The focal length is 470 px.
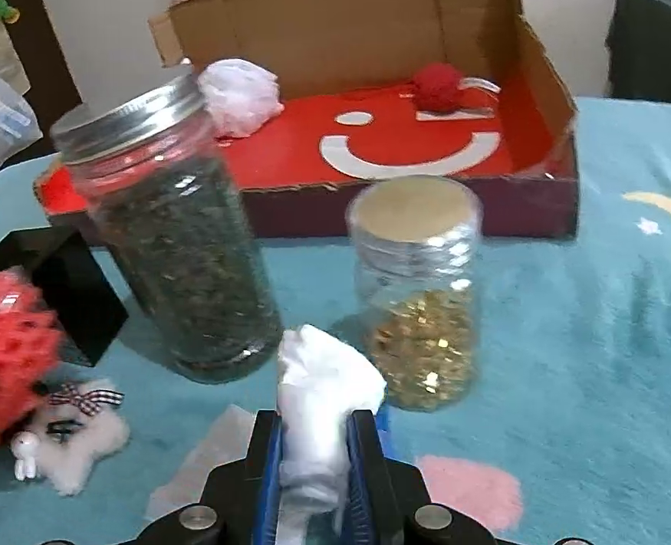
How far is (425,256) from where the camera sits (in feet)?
0.43

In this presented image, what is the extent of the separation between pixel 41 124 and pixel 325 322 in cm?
164.1

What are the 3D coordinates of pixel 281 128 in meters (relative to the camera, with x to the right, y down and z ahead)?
(-0.048, -0.131, 0.414)

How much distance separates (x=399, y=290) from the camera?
140 millimetres

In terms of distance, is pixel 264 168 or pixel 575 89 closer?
pixel 264 168

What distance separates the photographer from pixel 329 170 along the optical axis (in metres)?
0.33

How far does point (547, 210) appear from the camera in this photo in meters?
0.22

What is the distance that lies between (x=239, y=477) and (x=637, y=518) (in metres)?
0.13

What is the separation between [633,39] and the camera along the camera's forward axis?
2.853 feet

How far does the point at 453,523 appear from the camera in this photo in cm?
7.4

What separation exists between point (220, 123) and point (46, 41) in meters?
1.51

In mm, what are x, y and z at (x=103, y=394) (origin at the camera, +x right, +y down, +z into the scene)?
(-107, 55, 195)

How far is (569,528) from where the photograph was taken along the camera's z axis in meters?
0.12

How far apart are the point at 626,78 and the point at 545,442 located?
1.19m

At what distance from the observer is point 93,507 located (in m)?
0.16

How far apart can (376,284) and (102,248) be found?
0.845ft

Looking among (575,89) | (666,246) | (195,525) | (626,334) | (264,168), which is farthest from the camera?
(575,89)

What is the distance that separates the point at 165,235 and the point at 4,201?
0.50m

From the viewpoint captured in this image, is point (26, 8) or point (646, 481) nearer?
point (646, 481)

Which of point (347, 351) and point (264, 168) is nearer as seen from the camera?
point (347, 351)

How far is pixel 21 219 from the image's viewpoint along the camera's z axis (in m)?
0.42

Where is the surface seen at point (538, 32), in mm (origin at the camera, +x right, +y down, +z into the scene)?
(553, -655, 1082)

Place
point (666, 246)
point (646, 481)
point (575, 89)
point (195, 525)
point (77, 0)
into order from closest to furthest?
point (195, 525), point (646, 481), point (666, 246), point (575, 89), point (77, 0)
